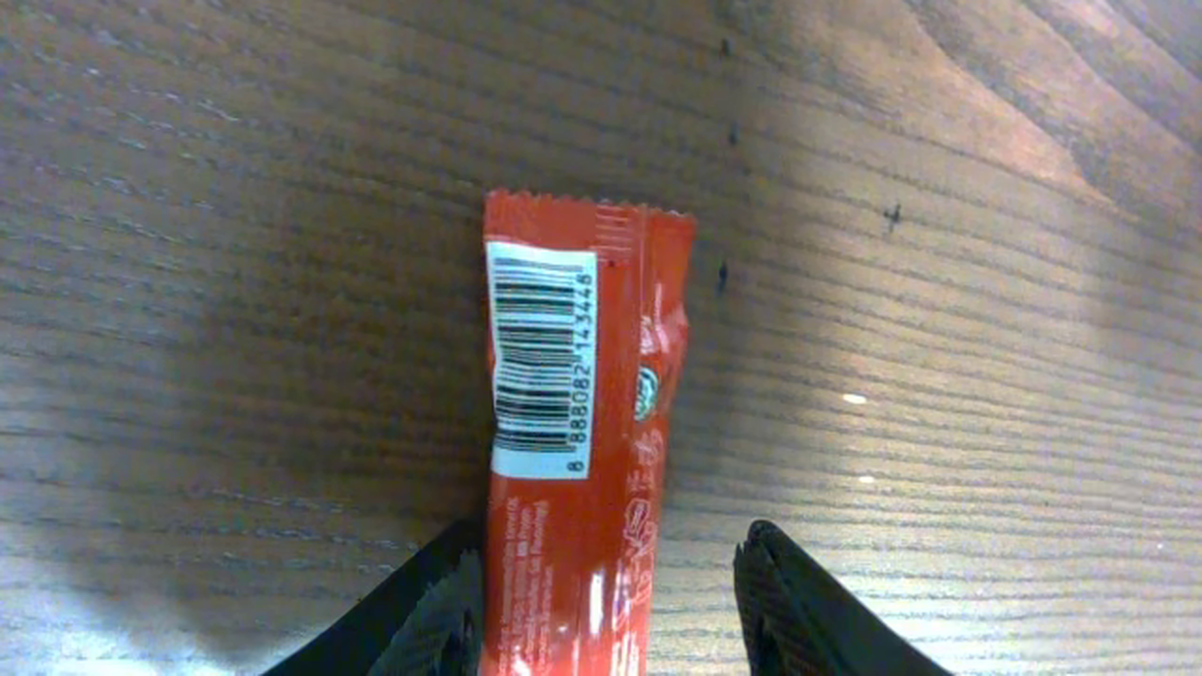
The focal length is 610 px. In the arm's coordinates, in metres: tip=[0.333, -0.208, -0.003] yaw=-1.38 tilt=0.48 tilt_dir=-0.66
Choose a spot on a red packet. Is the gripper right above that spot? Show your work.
Red packet: pixel (571, 432)
Going straight down, the gripper lands at: (599, 553)
Error right in the image ≈ -0.006 m
Error up in the image ≈ 0.022 m
Image right, in the arm's axes = (cos(yaw), sin(yaw)) = (cos(-1.38), sin(-1.38)) = (0.190, -0.982)
Image up, in the arm's axes = (-sin(yaw), cos(yaw)) = (0.982, 0.190)
Move = error right × image right + error up × image up = -0.006 × (0.190, -0.982) + 0.022 × (0.982, 0.190) = (0.020, 0.010) m
New position = tip + move = (0.333, -0.208) + (0.020, 0.010) = (0.353, -0.198) m
Distance to move = √(0.020² + 0.010²) = 0.022 m
Lined up (within 0.02 m)? 0.022 ≥ 0.02, so no
